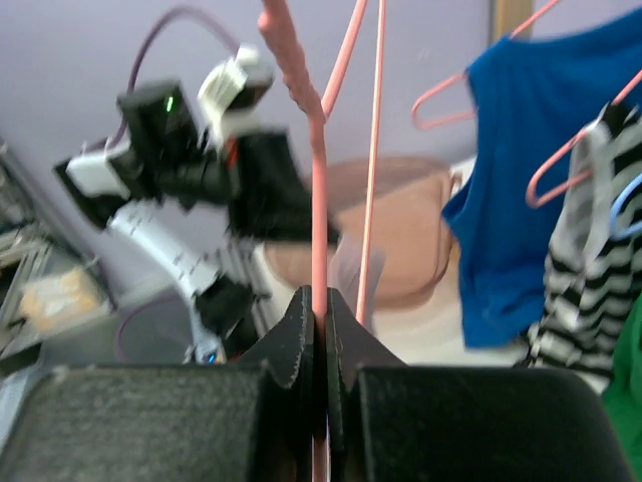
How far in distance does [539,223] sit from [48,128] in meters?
0.81

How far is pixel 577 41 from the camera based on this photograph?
0.38m

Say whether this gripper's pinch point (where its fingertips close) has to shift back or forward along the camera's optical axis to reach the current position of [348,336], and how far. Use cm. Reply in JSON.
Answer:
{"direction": "back", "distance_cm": 5.3}

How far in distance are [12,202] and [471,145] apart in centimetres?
104.8

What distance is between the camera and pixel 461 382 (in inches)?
1.31

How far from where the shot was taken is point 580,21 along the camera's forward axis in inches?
27.87

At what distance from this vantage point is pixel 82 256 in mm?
828

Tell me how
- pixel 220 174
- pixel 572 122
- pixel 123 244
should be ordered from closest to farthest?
1. pixel 220 174
2. pixel 572 122
3. pixel 123 244

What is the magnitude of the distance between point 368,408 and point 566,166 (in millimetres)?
513

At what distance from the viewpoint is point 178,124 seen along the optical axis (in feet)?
1.23

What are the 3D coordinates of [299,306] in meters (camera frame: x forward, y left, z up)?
(0.120, 0.008, -0.019)

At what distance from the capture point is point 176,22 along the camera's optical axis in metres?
0.67

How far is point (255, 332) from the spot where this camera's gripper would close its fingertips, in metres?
0.57

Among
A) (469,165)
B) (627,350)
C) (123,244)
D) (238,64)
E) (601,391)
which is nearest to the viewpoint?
(238,64)

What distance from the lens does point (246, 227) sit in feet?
1.23

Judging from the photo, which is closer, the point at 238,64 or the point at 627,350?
the point at 238,64

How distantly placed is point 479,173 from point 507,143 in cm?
4.4

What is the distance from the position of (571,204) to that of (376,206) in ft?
2.02

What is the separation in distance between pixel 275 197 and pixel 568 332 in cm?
40.7

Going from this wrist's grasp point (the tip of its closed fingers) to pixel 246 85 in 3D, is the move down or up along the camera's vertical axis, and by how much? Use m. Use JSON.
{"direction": "up", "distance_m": 0.148}

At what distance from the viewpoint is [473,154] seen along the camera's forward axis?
3.493ft

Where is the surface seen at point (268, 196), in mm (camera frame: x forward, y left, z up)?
(357, 51, 44)

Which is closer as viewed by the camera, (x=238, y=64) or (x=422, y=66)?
(x=238, y=64)

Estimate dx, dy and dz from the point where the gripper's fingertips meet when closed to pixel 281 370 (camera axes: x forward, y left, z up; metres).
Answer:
(-0.074, 0.007, -0.004)

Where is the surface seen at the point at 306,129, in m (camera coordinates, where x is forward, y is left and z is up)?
(0.853, 0.040, 0.253)

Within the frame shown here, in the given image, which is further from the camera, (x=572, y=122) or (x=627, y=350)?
(x=572, y=122)

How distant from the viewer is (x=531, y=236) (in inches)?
21.01
